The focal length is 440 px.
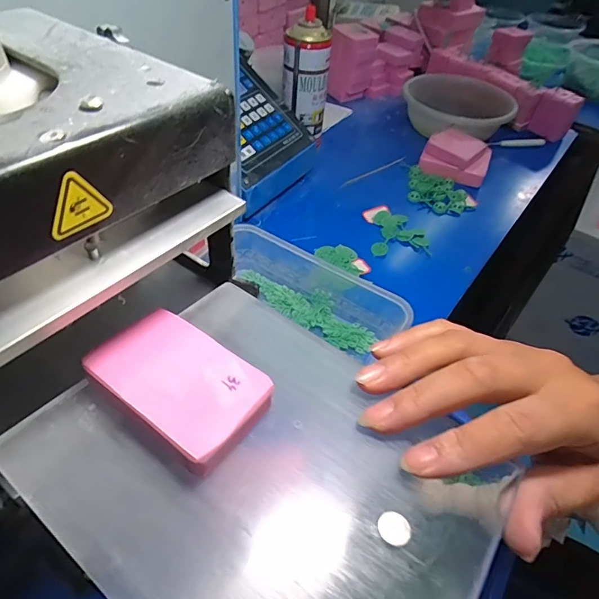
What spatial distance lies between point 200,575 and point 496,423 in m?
0.120

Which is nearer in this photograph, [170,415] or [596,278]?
[170,415]

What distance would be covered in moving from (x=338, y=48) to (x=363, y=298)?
57.7 cm

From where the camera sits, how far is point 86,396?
186mm

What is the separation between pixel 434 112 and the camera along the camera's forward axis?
2.223 feet

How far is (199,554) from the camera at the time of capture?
0.485 feet

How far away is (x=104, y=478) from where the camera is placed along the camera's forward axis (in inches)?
6.49

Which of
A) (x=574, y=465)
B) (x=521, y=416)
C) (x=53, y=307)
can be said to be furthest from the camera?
(x=574, y=465)

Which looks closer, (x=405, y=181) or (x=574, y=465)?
(x=574, y=465)

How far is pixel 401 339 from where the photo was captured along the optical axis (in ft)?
0.755

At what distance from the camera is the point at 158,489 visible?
0.536 ft

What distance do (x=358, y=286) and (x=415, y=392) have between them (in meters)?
0.244

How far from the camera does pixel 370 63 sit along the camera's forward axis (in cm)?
79.8

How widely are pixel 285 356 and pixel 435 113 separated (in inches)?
23.55

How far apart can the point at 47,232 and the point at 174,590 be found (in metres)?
0.120

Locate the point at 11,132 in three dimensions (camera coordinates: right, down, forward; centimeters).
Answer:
(-8.6, -5.0, 13.0)

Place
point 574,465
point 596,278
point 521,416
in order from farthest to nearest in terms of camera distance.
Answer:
point 596,278
point 574,465
point 521,416

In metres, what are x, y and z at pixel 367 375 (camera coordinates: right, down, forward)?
(0.031, 0.034, 0.196)

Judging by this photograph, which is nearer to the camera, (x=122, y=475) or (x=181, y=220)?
(x=122, y=475)

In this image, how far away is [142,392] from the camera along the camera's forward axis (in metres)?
0.173

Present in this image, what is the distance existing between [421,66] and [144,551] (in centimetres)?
95.0

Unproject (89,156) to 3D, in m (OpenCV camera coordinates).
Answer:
(-0.065, -0.044, 0.135)

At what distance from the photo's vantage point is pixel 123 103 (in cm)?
14.8
